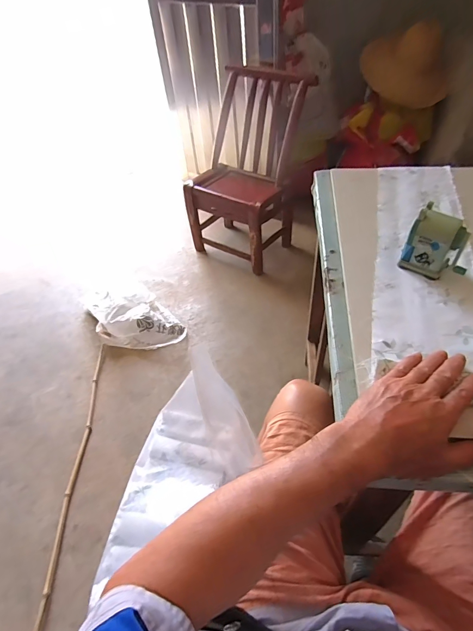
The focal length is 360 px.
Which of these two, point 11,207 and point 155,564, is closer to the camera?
point 155,564

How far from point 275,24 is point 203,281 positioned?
3.203 feet

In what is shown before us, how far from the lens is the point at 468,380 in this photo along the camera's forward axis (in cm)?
36.5

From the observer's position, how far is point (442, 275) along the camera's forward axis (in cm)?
50.1

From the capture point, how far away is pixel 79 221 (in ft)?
6.872

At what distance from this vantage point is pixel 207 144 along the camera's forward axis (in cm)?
186.7

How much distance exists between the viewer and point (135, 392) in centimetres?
114.3

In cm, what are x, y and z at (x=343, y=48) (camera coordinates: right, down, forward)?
(52.9, -129.3, 186.8)

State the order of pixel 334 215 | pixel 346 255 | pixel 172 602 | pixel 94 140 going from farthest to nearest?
1. pixel 94 140
2. pixel 334 215
3. pixel 346 255
4. pixel 172 602

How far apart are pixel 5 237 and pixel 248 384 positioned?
1.561 metres

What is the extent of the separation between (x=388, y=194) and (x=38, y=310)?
4.463 feet

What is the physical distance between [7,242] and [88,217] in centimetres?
44.3

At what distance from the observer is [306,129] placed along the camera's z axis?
72.39 inches

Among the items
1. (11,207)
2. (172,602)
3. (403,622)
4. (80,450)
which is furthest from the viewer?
(11,207)

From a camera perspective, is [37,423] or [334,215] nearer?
[334,215]

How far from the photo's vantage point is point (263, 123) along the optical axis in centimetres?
147.9

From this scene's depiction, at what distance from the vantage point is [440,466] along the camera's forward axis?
31.4 cm

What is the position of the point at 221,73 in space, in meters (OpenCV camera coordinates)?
(-0.055, -0.972, 1.556)

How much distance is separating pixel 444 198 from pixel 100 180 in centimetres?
223.2

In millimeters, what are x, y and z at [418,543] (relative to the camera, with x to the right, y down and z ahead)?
(266, 334, 483)

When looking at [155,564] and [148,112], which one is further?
[148,112]

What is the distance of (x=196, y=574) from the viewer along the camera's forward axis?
0.258 m

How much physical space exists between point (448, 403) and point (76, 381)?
1134mm
